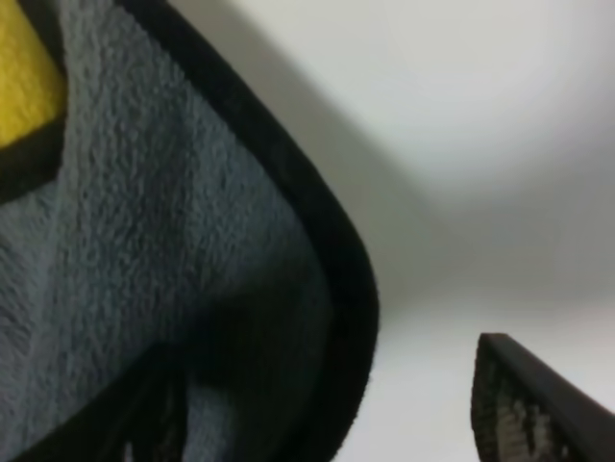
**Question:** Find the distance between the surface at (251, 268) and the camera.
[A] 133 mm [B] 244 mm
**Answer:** A

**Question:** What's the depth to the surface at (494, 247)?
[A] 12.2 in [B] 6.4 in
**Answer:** B

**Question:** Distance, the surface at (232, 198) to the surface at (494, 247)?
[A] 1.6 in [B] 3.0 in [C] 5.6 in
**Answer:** B

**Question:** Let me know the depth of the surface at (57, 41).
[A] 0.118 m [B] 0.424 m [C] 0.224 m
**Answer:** A

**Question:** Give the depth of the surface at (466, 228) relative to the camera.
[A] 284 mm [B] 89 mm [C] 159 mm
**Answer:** C

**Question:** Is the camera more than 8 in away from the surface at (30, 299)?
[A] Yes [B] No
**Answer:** B

